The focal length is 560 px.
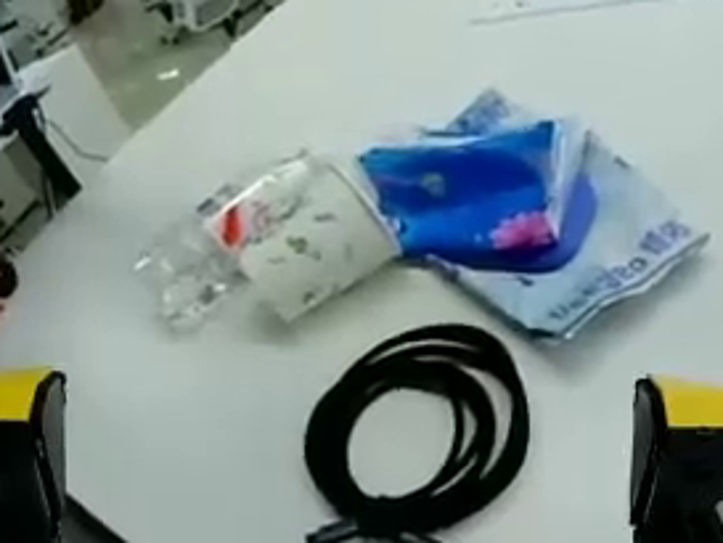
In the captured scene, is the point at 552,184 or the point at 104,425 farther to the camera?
the point at 104,425

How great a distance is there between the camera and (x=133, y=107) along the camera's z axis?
3.592 m

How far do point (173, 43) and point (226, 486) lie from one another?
15.269 feet

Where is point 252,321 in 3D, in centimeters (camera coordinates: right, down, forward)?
(-7.2, 3.5, 37.1)

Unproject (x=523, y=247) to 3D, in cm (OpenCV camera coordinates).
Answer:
(8.7, -1.1, 29.5)

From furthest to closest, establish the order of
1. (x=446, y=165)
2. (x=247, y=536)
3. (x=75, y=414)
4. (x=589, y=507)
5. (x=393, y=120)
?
(x=393, y=120), (x=75, y=414), (x=446, y=165), (x=247, y=536), (x=589, y=507)

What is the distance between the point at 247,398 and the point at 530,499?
17.3 centimetres

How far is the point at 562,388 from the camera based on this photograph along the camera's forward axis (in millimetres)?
252

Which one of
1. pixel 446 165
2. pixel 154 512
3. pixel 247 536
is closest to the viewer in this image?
pixel 247 536

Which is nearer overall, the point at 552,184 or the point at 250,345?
the point at 552,184

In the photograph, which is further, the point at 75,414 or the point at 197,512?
the point at 75,414

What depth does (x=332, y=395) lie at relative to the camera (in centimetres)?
29.3

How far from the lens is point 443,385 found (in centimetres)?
27.7

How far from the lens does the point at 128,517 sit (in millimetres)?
286

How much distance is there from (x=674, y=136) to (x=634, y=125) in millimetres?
33

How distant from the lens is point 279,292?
0.320m

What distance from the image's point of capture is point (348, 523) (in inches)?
8.96

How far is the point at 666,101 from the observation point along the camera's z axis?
350 mm

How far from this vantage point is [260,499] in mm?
271

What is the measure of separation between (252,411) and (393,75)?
383 millimetres

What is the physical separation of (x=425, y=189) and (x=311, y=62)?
0.403 metres

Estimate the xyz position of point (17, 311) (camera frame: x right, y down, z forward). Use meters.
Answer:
(-0.354, 0.061, 0.507)

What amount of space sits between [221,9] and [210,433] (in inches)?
138.59
